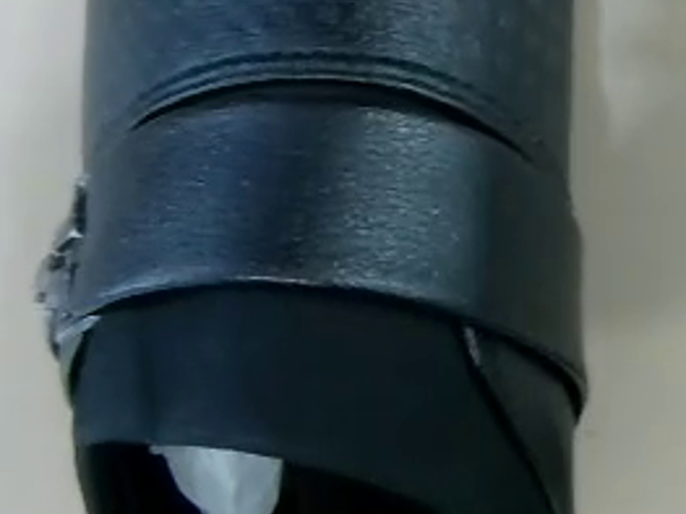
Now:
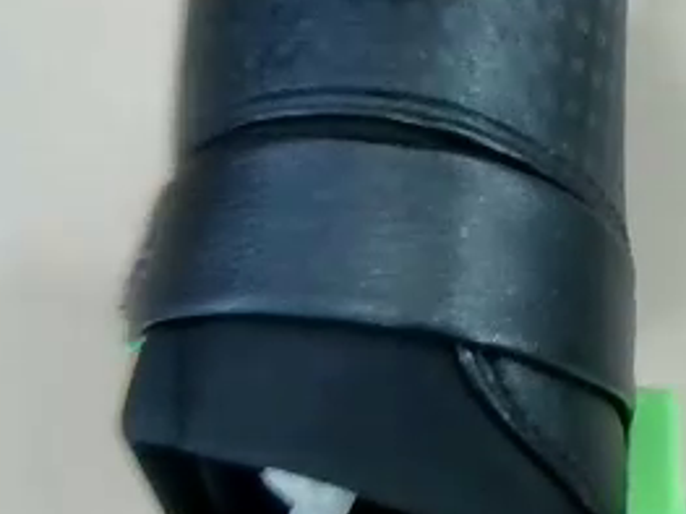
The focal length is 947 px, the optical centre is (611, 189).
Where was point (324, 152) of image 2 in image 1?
moved
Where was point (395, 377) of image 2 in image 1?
on the gripper
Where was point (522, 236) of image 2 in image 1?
moved
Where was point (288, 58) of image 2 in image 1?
moved
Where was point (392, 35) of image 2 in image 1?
moved
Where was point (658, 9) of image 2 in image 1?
out of view
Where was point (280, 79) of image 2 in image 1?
moved
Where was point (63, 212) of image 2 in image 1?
out of view
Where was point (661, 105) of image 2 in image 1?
out of view
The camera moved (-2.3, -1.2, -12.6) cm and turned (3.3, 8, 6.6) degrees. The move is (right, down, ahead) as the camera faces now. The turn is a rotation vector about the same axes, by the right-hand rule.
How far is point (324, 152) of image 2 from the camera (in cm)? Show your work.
In image 1: it moved, so can't triangulate
Depth ≈ 10.5 cm
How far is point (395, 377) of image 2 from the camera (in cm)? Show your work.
In image 1: it moves with the camera, so can't triangulate
Depth ≈ 9.9 cm
